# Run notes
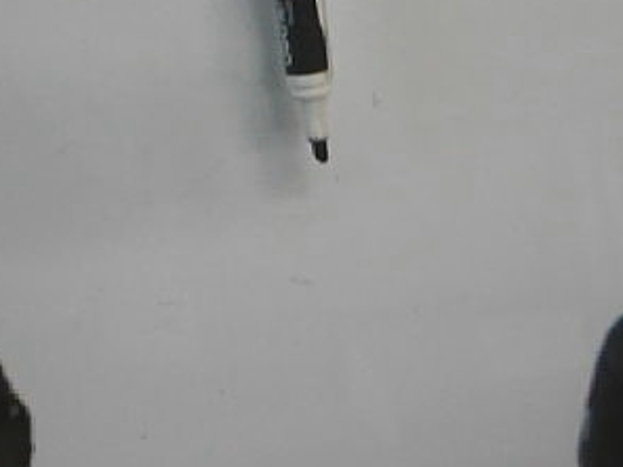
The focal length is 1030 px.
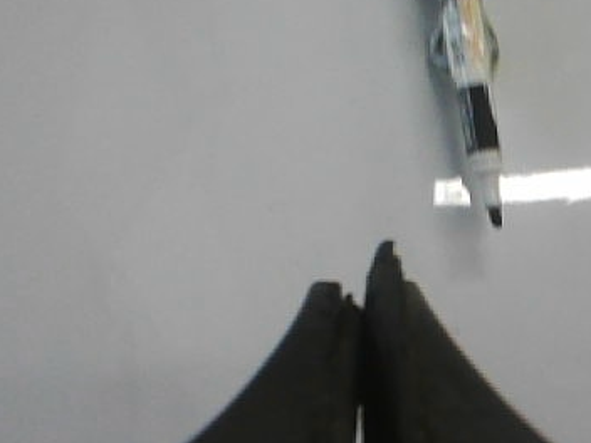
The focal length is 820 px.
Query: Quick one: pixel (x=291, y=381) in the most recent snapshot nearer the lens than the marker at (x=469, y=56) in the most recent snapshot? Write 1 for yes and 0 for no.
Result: 1
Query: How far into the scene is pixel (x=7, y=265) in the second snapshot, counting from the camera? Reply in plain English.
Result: The distance from the camera to pixel (x=7, y=265) in the second snapshot is 14.9 inches.
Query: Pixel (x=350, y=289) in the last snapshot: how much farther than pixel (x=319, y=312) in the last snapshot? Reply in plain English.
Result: The extra depth of pixel (x=350, y=289) in the last snapshot over pixel (x=319, y=312) in the last snapshot is 9.8 inches.
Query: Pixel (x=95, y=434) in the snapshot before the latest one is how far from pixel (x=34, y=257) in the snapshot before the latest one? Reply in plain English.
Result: Pixel (x=34, y=257) in the snapshot before the latest one and pixel (x=95, y=434) in the snapshot before the latest one are 2.9 inches apart.
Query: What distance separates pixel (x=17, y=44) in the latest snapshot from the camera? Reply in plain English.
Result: The distance from the camera to pixel (x=17, y=44) in the latest snapshot is 15.2 inches.
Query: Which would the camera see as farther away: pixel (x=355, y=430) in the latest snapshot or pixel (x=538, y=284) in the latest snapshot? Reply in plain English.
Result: Out of pixel (x=355, y=430) in the latest snapshot and pixel (x=538, y=284) in the latest snapshot, the one further from the camera is pixel (x=538, y=284) in the latest snapshot.
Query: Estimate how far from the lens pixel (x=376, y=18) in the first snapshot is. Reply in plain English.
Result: Pixel (x=376, y=18) in the first snapshot appears at a camera distance of 13.0 inches.
